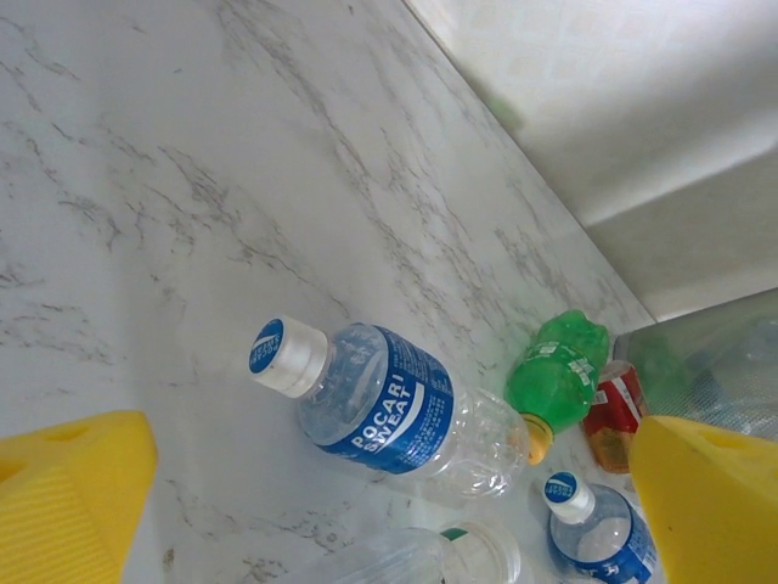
TCP lateral offset to the yellow cap at [541, 434]: Right by 10.1 cm.
required lateral move for the green bottle at [552, 386]: Right.
fingers to the yellow cap at [541, 434] forward along the approach axis: 16.5 cm.
jaw tip to the blue-labelled bottle at [382, 406] distance: 10.5 cm.
estimated depth of the green bottle at [552, 386]: 34.8 cm.
